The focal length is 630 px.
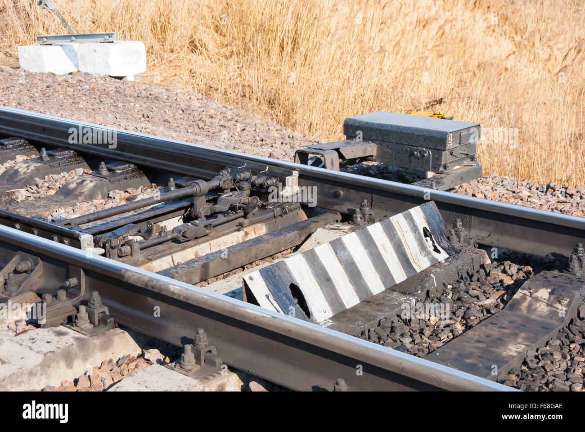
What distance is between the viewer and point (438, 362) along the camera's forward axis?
116 inches

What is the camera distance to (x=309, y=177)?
4891mm

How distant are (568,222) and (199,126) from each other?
577cm

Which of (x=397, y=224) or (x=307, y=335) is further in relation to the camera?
(x=397, y=224)

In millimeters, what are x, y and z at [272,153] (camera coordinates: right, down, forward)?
(-217, -691, 7023)

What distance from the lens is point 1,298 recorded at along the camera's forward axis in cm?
358

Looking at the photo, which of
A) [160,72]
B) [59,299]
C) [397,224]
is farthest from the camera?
[160,72]

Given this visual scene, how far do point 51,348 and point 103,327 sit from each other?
0.99 feet

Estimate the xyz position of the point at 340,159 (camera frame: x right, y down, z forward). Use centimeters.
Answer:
(42, -50, 552)

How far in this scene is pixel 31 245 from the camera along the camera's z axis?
143 inches

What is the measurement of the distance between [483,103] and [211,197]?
17.3 feet

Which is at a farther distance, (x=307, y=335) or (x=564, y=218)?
(x=564, y=218)

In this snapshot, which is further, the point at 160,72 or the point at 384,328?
the point at 160,72

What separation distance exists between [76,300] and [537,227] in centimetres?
272

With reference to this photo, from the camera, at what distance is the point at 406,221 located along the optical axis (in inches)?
160

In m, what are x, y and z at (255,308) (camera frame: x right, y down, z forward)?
(-0.16, 0.40, 2.78)

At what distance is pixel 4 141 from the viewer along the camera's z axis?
679 cm

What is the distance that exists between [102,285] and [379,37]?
8.35 meters

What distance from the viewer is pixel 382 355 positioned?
7.94 ft

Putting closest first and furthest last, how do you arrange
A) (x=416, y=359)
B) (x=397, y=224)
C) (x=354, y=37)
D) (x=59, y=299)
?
1. (x=416, y=359)
2. (x=59, y=299)
3. (x=397, y=224)
4. (x=354, y=37)

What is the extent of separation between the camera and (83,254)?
3.39 metres

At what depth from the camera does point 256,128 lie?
8.55 metres

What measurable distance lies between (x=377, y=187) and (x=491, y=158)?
317cm
